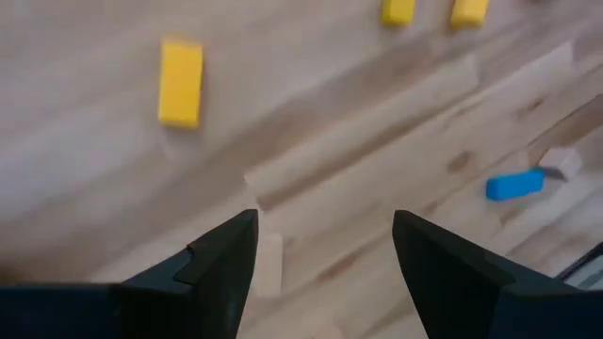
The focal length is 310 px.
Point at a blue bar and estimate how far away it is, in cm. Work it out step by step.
Position in the image: (515, 185)
Edge pixels: (512, 174), (517, 198)
Apparent size = √((517 − 512)² + (198 − 174)²) = 25 px
Actual size ≈ 3.1 cm
Depth = focal length × actual size / apparent size = 310 × 3.1 / 25 = 38.4 cm
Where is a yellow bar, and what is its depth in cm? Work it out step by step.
Position in the image: (181, 82)
Edge pixels: (158, 82), (201, 85)
Apparent size = √((201 − 158)² + (85 − 82)²) = 43 px
Actual size ≈ 3.2 cm
Depth = focal length × actual size / apparent size = 310 × 3.2 / 43 = 23.1 cm
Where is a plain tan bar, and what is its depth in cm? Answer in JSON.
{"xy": [271, 266], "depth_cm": 30.4}
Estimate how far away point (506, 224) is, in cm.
39.7
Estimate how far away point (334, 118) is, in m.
0.294
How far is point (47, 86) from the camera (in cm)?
22.0
